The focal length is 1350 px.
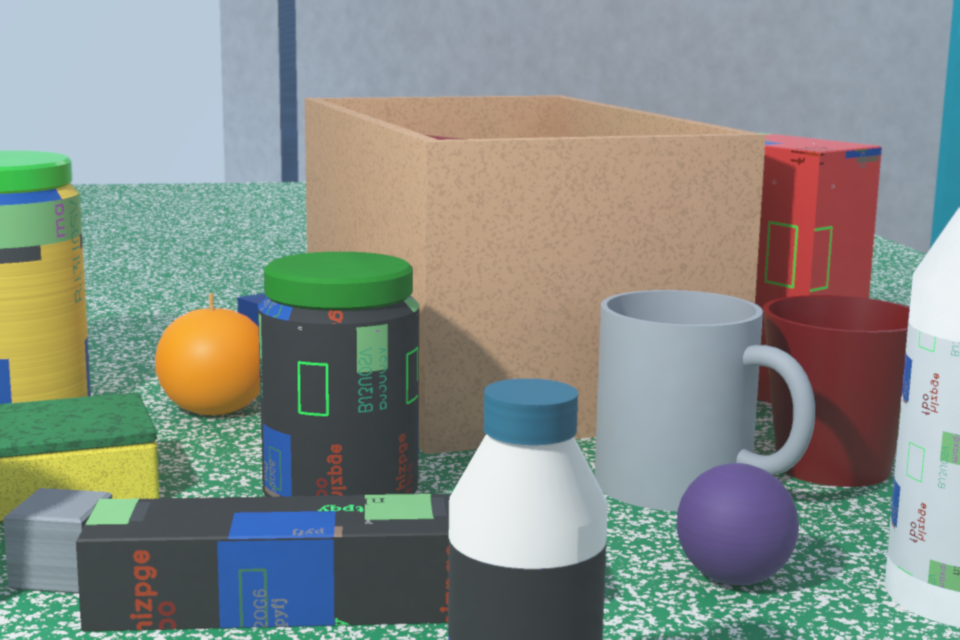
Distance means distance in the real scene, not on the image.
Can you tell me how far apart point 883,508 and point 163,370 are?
40.3 cm

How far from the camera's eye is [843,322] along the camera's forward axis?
744mm

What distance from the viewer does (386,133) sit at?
77.0cm

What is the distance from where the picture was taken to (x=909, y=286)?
3.904ft

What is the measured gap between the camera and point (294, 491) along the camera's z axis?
25.07 inches

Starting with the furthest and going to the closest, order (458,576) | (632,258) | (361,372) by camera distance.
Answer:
(632,258) → (361,372) → (458,576)

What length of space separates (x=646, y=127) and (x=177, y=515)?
458mm

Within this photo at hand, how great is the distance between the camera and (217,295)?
3.652 ft

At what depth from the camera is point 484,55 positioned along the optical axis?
5163mm

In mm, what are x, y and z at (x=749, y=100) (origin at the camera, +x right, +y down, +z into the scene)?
(892, -726, 4468)

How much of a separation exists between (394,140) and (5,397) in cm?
25.8

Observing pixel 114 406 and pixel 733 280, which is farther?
pixel 733 280

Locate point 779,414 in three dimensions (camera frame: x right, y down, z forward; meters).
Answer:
(0.157, 0.050, 0.709)

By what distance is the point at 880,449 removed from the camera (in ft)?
2.276

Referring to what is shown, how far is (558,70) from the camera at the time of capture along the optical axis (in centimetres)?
495.0

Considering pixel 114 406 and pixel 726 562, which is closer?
pixel 726 562

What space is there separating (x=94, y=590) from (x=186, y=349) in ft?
0.858
